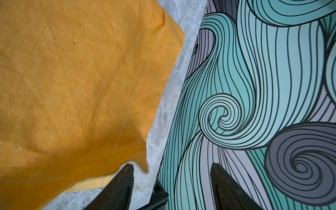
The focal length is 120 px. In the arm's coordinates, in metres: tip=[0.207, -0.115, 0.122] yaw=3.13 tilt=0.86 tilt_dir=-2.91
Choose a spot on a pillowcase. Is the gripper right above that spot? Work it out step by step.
Pillowcase: at (72, 81)
Where the gripper would land: (110, 125)
Gap right in the image: about -0.033 m
Gap up in the image: about 0.061 m
Image right, in the arm's axes = (cos(yaw), sin(yaw)) = (cos(3.13), sin(3.13)) = (-1.000, 0.012)
Image up, in the arm's axes = (-sin(yaw), cos(yaw)) = (-0.012, -1.000)
Move = gap right * image right + gap up * image up = -0.033 * (-1.000, 0.012) + 0.061 * (-0.012, -1.000) = (0.032, -0.061) m
Target = tip + move = (0.207, -0.115) + (0.032, -0.061) = (0.239, -0.176) m
Length of the move = sqrt(0.032^2 + (-0.061)^2) = 0.069 m
Lined up (within 0.02 m)? 0.069 >= 0.02, so no
